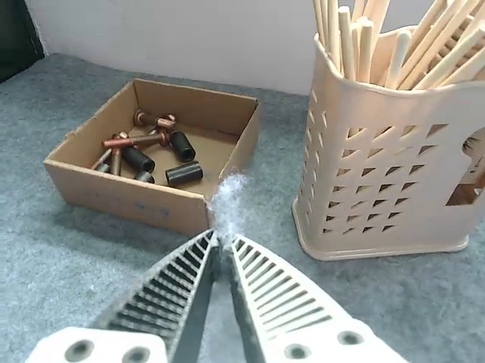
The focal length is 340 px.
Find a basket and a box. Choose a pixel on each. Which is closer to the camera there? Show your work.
Basket: at (394, 182), depth ≈ 22.3 cm
Box: at (114, 193), depth ≈ 29.0 cm
Comparison: 22.3 < 29.0
Closer to the camera: basket
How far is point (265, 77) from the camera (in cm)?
47.7
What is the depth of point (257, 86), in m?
0.49
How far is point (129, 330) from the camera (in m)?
0.08
